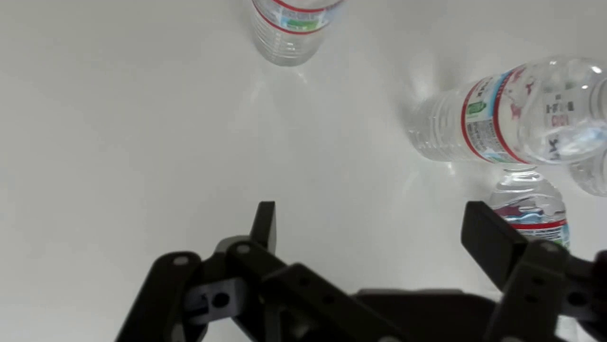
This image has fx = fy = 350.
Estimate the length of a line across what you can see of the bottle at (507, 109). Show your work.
Actual size ~ 5.9 cm
Edge pixels: (507, 71), (507, 163)
Apparent size = 163 - 71 = 92 px
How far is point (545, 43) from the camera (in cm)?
35.3
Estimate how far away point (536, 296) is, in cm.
8.6
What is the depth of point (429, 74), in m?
0.342
